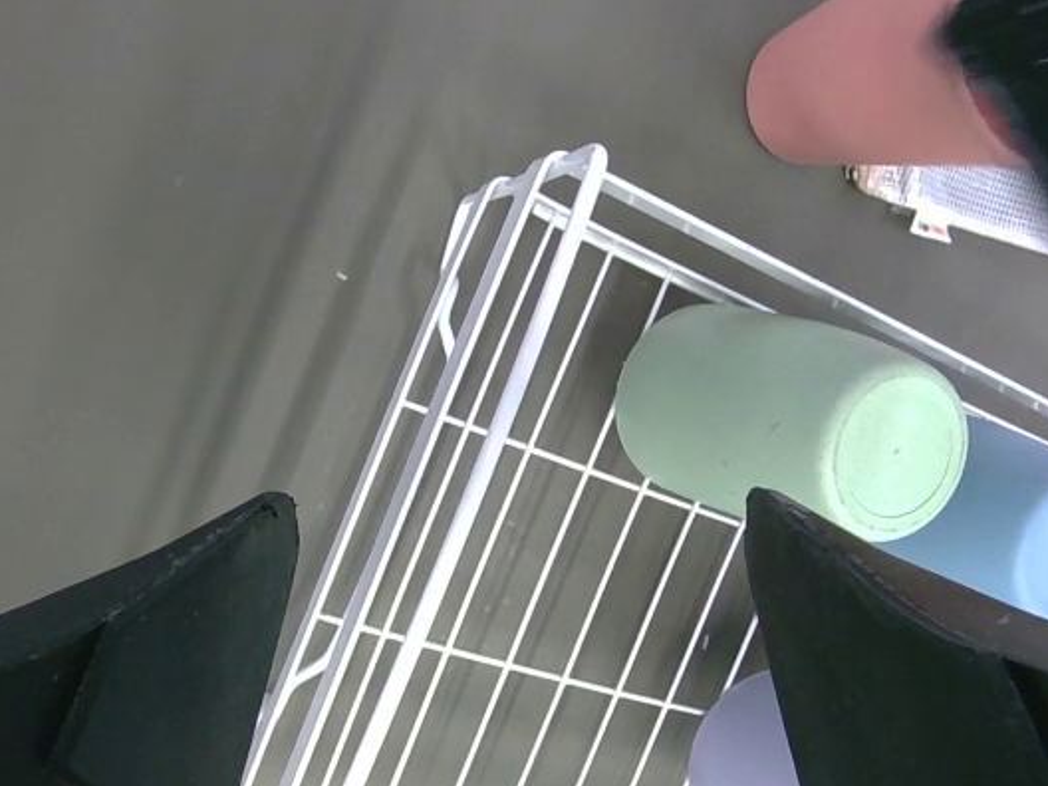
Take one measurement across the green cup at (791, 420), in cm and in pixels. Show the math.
Real size ≈ 11.8 cm
Opposite edges: (618, 387), (963, 454)
Size in pixels = sqrt((963 - 618)^2 + (454 - 387)^2) = 351 px
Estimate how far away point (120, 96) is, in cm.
27.5
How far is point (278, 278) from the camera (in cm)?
30.1
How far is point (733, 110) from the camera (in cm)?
34.7
